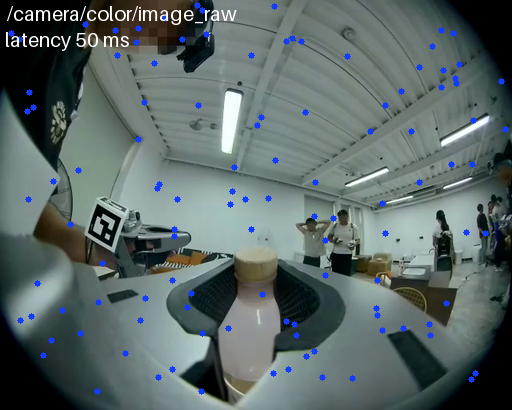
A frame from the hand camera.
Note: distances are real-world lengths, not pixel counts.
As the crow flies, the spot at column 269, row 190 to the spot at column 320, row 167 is 5 ft.
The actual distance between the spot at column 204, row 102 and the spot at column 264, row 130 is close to 4 ft.
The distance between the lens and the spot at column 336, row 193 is 13 ft.
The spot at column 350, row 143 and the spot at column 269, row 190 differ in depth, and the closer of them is the spot at column 350, row 143.
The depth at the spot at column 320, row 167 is 9 ft.
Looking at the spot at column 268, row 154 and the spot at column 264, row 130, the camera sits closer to the spot at column 264, row 130.
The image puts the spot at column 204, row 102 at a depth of 5 ft.
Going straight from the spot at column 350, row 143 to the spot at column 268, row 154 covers 6 ft.
